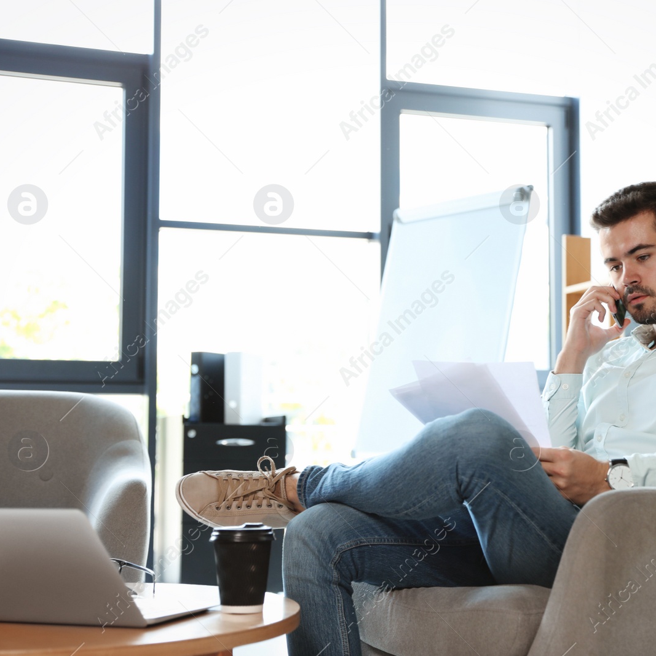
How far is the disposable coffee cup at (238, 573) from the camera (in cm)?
115.0
